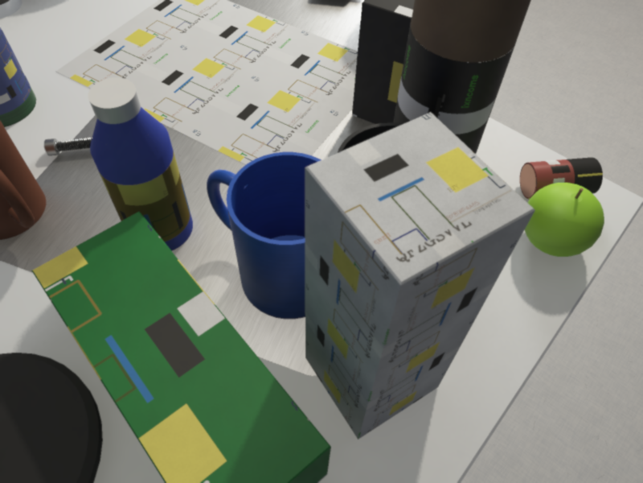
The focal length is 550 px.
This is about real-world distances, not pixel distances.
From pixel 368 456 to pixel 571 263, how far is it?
0.237m

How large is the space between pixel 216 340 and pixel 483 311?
0.703ft

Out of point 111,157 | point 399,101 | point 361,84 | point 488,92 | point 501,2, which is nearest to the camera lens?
point 501,2

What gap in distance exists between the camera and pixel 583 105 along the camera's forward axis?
1.699 metres

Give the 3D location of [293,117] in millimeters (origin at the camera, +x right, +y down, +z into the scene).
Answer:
(-28, -125, 553)

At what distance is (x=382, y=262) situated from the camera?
0.687 ft

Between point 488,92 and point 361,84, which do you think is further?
point 361,84

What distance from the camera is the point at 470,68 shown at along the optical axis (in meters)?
0.374

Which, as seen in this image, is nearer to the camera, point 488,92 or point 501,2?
point 501,2

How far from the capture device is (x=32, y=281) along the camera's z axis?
43.6 cm

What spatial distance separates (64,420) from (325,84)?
40.4 cm

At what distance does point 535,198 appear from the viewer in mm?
443

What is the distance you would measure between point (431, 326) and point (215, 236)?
9.84 inches

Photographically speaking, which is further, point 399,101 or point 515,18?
point 399,101

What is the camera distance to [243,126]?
1.783 feet

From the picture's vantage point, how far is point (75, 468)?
33.9cm

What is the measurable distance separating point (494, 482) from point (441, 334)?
91.3cm

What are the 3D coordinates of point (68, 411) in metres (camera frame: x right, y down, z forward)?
(-0.166, 0.112, 0.359)

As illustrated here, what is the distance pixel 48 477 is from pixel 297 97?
15.93 inches

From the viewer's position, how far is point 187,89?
1.882 ft

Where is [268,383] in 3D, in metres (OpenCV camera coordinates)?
(-0.031, 0.083, 0.320)

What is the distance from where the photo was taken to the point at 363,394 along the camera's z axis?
31.0 centimetres

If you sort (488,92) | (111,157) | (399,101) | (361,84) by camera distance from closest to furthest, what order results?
(111,157), (488,92), (399,101), (361,84)
